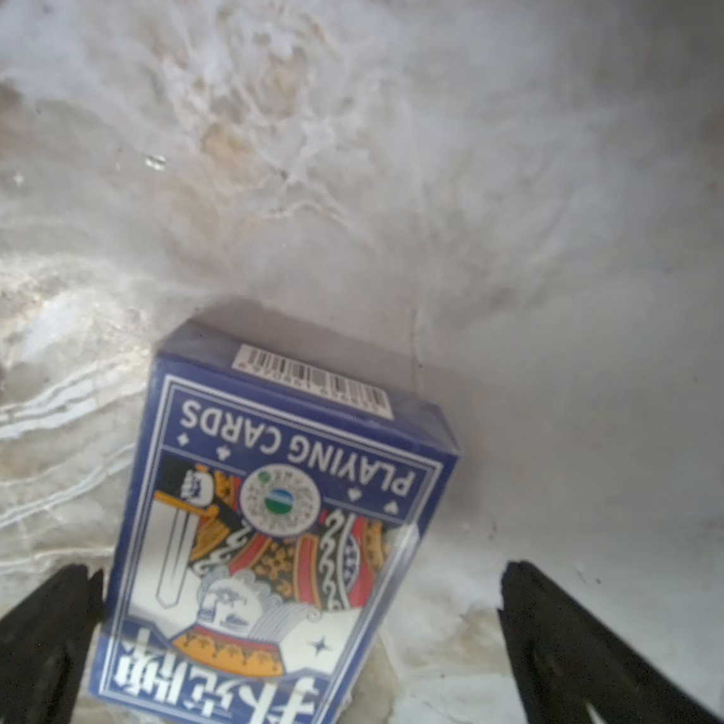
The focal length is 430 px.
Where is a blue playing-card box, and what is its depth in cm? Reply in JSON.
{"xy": [279, 522], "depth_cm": 8.6}
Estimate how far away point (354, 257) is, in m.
0.087
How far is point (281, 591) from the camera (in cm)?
9.1
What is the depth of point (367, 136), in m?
0.080
